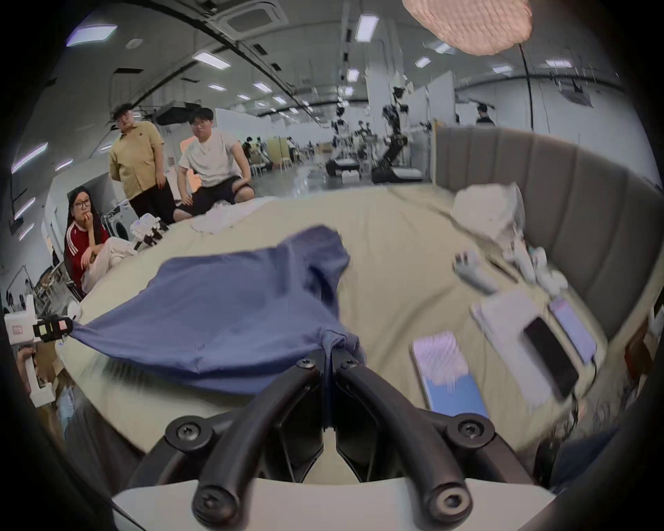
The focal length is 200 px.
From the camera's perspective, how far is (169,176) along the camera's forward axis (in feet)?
15.818

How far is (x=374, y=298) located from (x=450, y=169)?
85.0 centimetres

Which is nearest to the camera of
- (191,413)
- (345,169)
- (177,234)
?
(191,413)

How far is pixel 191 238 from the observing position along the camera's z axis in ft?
2.430

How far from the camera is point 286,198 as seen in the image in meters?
1.004

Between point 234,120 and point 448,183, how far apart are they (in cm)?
779.5

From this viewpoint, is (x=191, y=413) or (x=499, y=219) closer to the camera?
(x=191, y=413)

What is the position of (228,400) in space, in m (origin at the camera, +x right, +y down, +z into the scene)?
(-0.141, 0.183, 0.201)

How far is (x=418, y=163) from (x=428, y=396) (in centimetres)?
412.2

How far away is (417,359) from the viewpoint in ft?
0.767

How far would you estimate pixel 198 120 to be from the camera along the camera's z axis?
99.0cm

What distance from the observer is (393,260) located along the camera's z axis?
16.98 inches

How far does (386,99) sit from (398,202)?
5.667 m

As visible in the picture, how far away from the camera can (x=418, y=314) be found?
30.1 cm

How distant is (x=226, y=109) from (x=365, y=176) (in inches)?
246.51

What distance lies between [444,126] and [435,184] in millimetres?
342

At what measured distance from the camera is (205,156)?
1.238 meters

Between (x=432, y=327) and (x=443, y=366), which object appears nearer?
(x=443, y=366)

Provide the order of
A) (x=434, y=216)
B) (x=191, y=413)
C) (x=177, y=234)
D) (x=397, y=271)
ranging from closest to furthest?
1. (x=191, y=413)
2. (x=397, y=271)
3. (x=434, y=216)
4. (x=177, y=234)

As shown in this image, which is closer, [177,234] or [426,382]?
[426,382]

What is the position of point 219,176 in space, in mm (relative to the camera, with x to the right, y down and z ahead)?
(-943, -746, 1356)

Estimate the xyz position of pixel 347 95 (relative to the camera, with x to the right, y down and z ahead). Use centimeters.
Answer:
(50.7, -584.8, 507.5)

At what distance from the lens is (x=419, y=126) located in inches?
75.45
